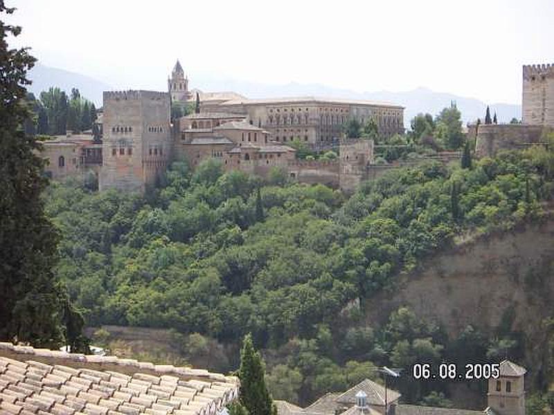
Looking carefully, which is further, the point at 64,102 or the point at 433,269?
the point at 64,102

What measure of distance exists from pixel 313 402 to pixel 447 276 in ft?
32.0

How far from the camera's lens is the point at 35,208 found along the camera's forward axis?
16.6 m

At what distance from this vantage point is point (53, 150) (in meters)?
55.6

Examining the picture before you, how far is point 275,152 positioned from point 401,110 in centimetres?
1664

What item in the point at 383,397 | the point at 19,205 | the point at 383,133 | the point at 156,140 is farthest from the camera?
the point at 383,133

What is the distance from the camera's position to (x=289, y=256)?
4922 centimetres

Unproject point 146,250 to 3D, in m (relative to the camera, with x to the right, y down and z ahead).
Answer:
(-5.71, 1.86, 51.94)

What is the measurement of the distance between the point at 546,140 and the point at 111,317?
19.7 m

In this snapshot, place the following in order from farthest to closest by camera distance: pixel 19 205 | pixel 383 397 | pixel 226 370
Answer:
1. pixel 226 370
2. pixel 383 397
3. pixel 19 205

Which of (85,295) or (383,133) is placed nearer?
(85,295)

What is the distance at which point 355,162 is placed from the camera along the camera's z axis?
173 ft

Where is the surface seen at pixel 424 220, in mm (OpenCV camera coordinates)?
(6095, 531, 49156)

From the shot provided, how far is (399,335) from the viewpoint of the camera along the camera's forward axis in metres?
45.5

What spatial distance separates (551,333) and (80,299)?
61.1 feet

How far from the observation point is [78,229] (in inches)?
2100

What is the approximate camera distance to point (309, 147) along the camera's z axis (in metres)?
58.8

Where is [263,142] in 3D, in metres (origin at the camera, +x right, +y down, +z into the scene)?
(-0.63, -3.04, 55.78)

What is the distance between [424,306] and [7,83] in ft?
108

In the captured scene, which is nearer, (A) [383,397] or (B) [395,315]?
(A) [383,397]

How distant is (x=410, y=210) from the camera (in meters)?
49.8

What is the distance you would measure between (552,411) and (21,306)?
2932cm

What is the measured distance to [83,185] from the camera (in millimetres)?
55781
